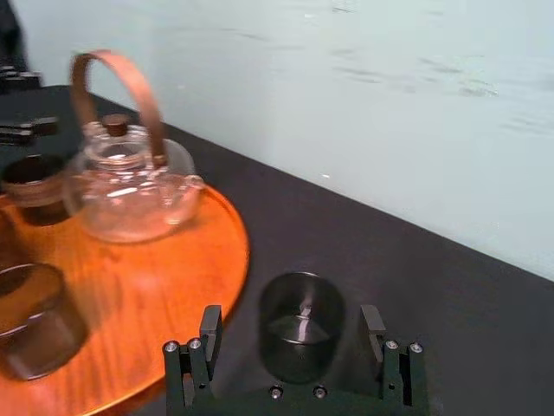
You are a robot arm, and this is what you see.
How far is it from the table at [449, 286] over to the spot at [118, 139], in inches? Roughly 14.5in.
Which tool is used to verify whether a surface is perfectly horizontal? A spirit level
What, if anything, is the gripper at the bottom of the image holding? The gripper does not appear to be holding anything, although a dark cup stands between its open jaws.
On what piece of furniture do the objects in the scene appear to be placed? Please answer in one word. Table
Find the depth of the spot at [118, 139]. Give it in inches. Roughly 13.6in.
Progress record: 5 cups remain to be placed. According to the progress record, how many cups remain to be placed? 5 cups
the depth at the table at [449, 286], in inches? Roughly 13.5in.
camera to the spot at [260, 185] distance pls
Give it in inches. Roughly 18.8in.
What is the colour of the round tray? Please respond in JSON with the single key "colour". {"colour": "orange"}
